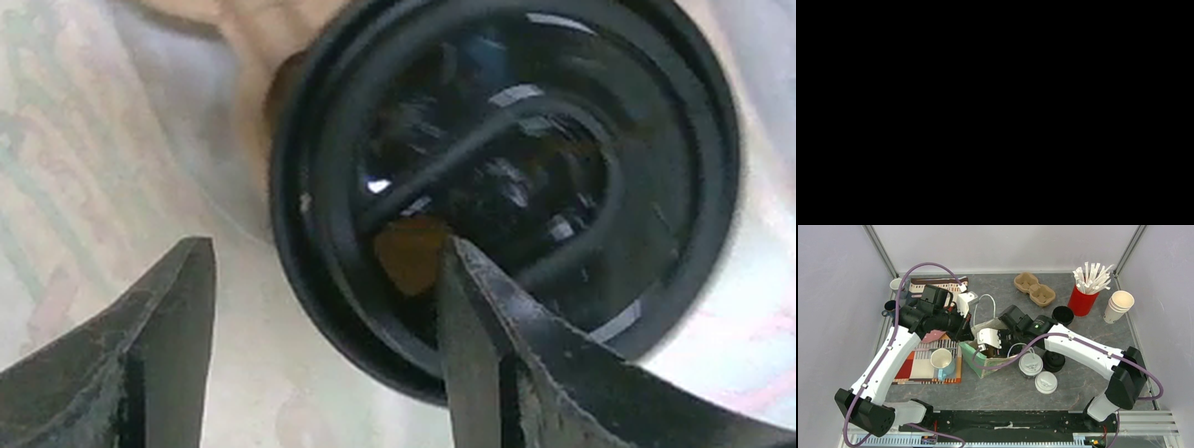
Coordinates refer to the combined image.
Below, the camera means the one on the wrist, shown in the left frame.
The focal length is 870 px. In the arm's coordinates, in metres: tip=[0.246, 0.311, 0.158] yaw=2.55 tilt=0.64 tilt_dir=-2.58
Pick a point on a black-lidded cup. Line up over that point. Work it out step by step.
Black-lidded cup: at (508, 165)
Going straight down, the gripper lands at: (315, 247)
Offset right in the picture ≈ 0.034 m
Offset up in the picture ≈ 0.013 m
Picture right, in the arm's axes = (cos(yaw), sin(yaw)) = (cos(2.55), sin(2.55)) = (-0.830, 0.558)
Picture up, in the arm's axes = (-sin(yaw), cos(yaw)) = (-0.558, -0.830)
Move = offset right · picture right + offset up · picture up = 0.034 · (-0.830, 0.558) + 0.013 · (-0.558, -0.830) = (-0.035, 0.008) m
New position = tip + move = (0.246, 0.311) + (-0.035, 0.008) = (0.211, 0.319) m
Distance to move = √((-0.035)² + 0.008²) = 0.036 m
Lined up to begin with (within 0.02 m)? 0.036 ≥ 0.02, so no
